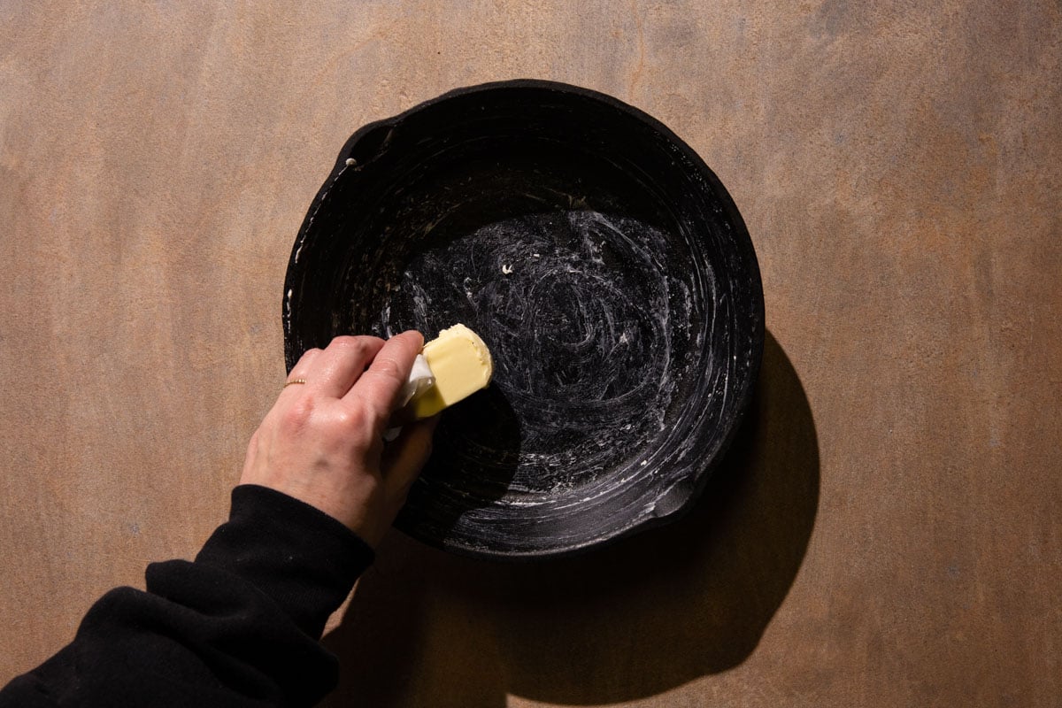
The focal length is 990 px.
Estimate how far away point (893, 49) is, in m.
0.542
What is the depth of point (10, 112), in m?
0.567
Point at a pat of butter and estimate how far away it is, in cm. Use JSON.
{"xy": [452, 371], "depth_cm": 48.7}
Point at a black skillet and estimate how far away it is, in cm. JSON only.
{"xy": [547, 306], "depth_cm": 53.4}
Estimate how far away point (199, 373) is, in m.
0.553
